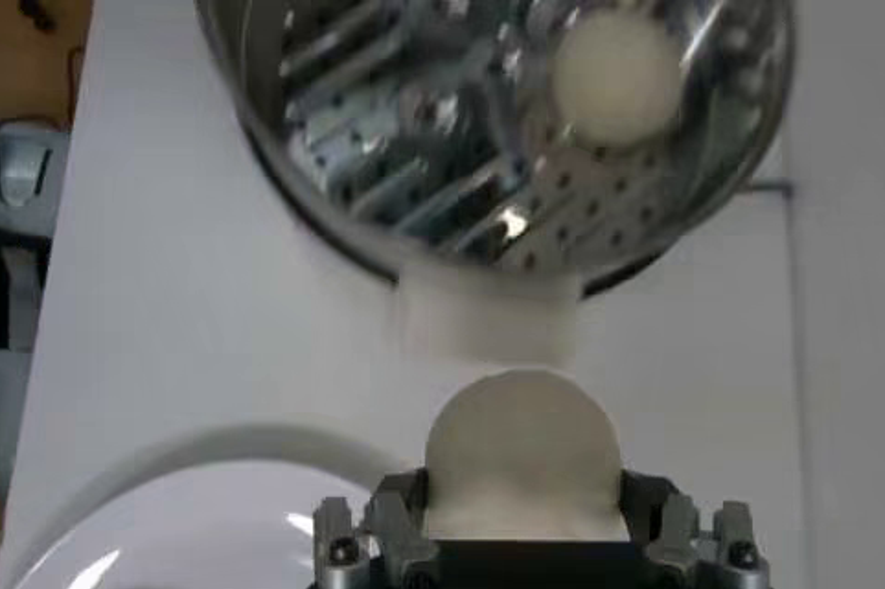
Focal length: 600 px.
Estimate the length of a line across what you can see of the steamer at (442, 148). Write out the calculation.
Actual size ≈ 23.8 cm
Edges: (254, 148), (768, 148)
Apparent size = 768 - 254 = 514 px
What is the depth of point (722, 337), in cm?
50.9
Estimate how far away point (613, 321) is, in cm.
49.6
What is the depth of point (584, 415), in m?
0.228
